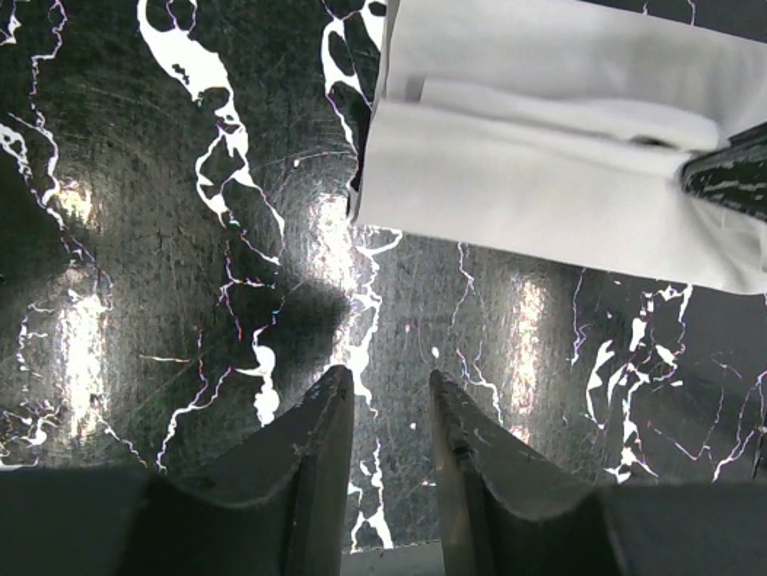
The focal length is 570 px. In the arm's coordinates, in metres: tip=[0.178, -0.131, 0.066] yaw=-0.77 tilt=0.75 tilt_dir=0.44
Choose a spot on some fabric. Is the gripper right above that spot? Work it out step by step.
Fabric: pixel (540, 120)
Going straight down, the gripper lands at: (344, 332)
Error right in the picture ≈ 0.068 m
Error up in the picture ≈ 0.076 m
Picture right, in the arm's axes = (cos(yaw), sin(yaw)) = (cos(-0.77), sin(-0.77)) = (0.718, -0.696)
Picture up, in the arm's axes = (-sin(yaw), cos(yaw)) = (0.696, 0.718)
Move = error right × picture right + error up × picture up = 0.068 × (0.718, -0.696) + 0.076 × (0.696, 0.718) = (0.102, 0.007) m
Goal = tip + move = (0.178, -0.131) + (0.102, 0.007) = (0.280, -0.124) m
Distance to move = √(0.102² + 0.007²) = 0.102 m
Lined up (within 0.02 m)? 0.102 ≥ 0.02, so no
